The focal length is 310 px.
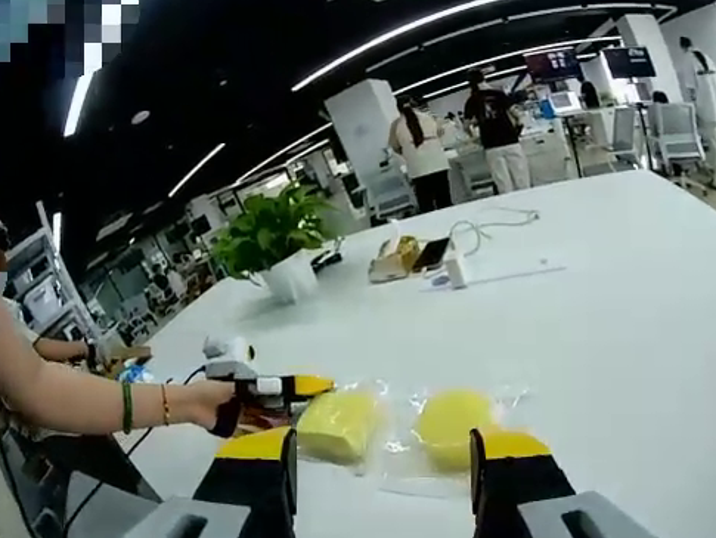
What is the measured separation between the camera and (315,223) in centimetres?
89.8

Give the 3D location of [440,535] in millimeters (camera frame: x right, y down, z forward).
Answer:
(68, 229, 189)

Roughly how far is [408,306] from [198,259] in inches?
235.19

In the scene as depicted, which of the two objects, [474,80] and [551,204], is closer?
[551,204]

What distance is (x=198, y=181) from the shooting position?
5.346 m

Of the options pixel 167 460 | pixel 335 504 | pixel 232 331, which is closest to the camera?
pixel 335 504

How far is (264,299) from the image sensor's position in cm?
108.4

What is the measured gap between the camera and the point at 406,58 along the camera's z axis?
4.752 metres

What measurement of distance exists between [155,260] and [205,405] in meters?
6.038

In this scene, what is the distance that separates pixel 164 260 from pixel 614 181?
252.31 inches

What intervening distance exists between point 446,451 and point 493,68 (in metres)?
6.627

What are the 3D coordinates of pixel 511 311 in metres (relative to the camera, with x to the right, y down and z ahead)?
(0.237, 0.063, 0.439)

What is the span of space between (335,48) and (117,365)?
165.34 inches

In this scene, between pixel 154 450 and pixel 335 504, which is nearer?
pixel 335 504

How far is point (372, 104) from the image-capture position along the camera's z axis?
5.133 m

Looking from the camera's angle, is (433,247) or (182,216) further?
(182,216)

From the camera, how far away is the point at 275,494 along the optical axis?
65 millimetres

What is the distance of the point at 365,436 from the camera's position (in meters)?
0.332

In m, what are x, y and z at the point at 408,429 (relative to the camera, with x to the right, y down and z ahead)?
(0.057, 0.186, 0.326)

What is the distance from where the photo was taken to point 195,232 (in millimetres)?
5572

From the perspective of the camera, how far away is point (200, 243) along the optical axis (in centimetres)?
561.6

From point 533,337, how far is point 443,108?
6.299 metres

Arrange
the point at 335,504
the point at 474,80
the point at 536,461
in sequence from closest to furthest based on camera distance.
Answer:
the point at 536,461
the point at 335,504
the point at 474,80
